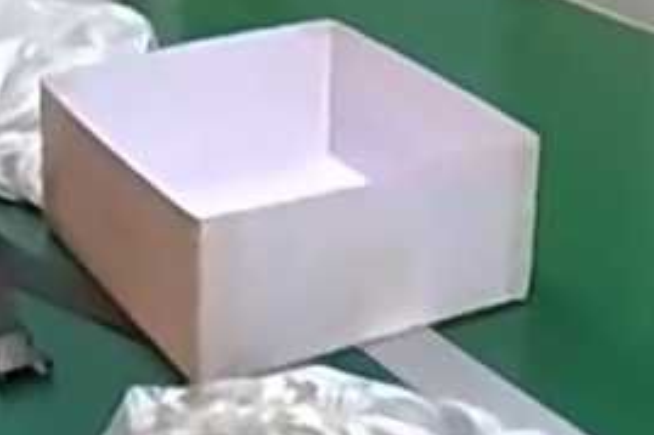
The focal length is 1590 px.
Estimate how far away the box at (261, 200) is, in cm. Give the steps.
Endpoints: (43, 200), (536, 200)
True size ≈ 27.7 cm
Apparent size = 536 - 43 = 493 px
Distance from the camera = focal length · true size / apparent size = 1590 · 27.7 / 493 = 89.3 cm
